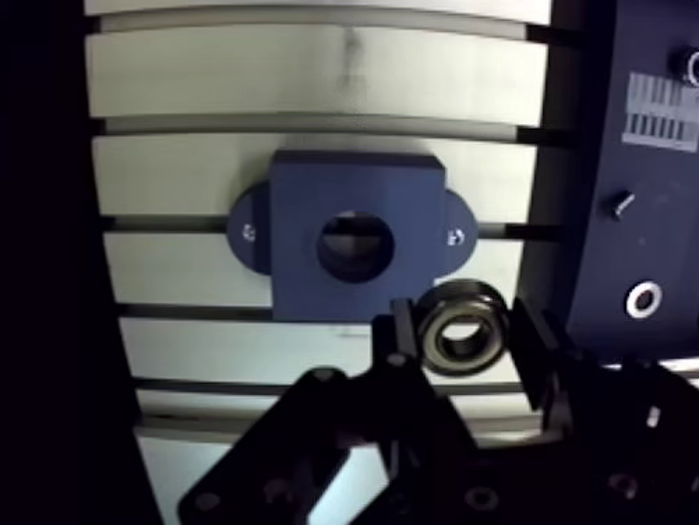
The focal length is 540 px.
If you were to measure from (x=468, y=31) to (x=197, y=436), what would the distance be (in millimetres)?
265

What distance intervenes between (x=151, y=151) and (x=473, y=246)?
0.161 m

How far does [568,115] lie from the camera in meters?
0.238

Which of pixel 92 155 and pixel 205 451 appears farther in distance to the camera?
pixel 205 451

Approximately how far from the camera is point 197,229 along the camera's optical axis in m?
0.261

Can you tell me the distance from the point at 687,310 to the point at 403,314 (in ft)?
0.735

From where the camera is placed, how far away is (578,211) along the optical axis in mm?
239

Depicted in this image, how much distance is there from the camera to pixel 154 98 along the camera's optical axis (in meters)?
0.228

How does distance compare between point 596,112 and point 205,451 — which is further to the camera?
point 205,451

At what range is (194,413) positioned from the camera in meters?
0.305

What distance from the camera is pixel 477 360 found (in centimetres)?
17.6

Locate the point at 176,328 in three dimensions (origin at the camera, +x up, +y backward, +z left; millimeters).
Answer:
(-36, -280, 94)

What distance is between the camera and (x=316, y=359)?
0.953 feet

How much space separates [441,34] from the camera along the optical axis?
221 millimetres

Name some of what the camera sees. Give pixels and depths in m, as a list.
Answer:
- bearing (462,310): 0.169 m
- housing (299,210): 0.228 m
- dark rectangular tray (681,224): 0.256 m
- bright washer (643,299): 0.275 m
- barcode label (660,111): 0.229 m
- short screw (617,204): 0.244 m

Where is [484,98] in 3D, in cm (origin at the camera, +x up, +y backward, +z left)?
(7.6, -23.3, -6.2)

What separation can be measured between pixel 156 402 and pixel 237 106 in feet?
0.596

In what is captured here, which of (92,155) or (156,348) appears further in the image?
(156,348)
